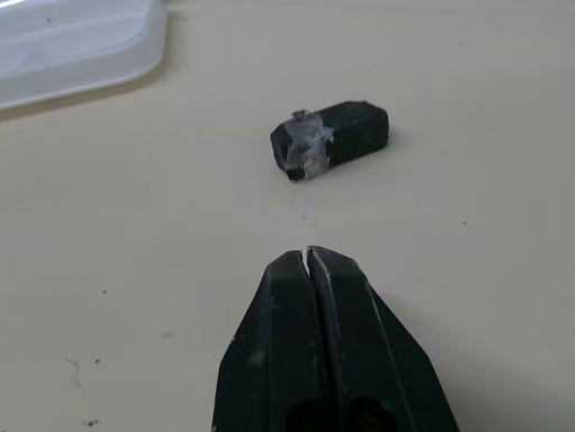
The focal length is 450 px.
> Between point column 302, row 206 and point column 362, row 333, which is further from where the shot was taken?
point column 302, row 206
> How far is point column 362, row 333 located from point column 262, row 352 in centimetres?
1.5 centimeters
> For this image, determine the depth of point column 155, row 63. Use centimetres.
20.1 centimeters
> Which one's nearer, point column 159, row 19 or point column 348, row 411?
point column 348, row 411
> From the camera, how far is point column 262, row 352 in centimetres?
6.5 centimeters
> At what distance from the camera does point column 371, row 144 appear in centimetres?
14.4 centimeters
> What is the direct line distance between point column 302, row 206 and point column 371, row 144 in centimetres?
3.1 centimeters
